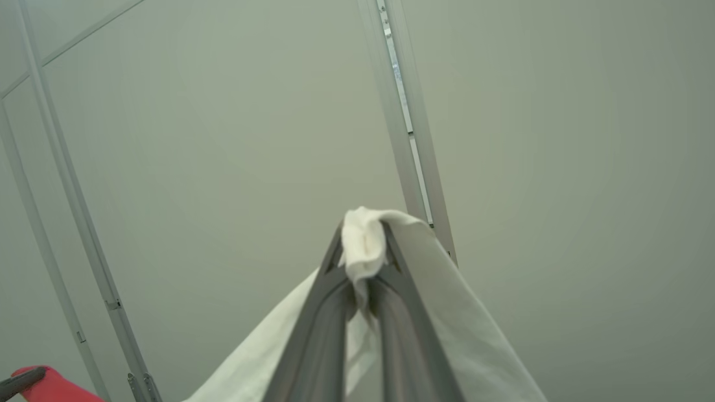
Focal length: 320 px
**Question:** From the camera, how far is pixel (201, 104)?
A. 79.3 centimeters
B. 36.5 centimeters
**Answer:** A. 79.3 centimeters

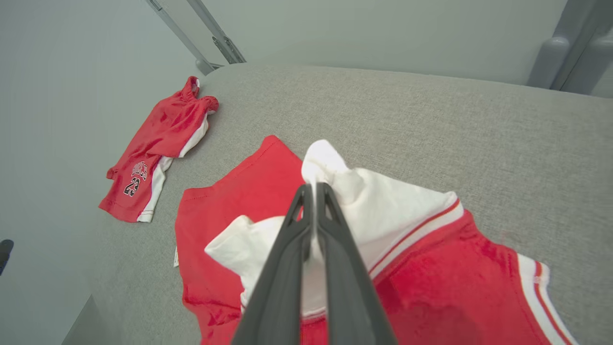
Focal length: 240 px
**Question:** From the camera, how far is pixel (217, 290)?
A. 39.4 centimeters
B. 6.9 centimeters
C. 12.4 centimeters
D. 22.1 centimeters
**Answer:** D. 22.1 centimeters

